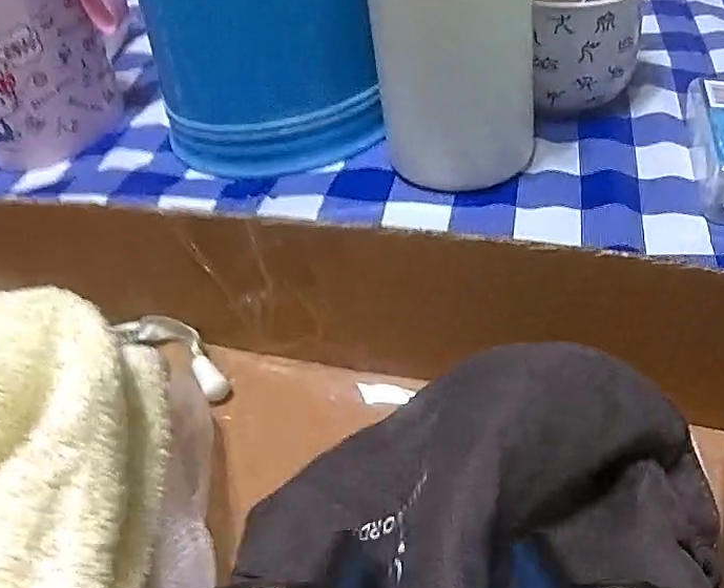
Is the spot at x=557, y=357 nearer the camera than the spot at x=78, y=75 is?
yep

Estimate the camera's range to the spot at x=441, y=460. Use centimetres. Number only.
15.7

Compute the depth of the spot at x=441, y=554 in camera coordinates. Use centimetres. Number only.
13.9

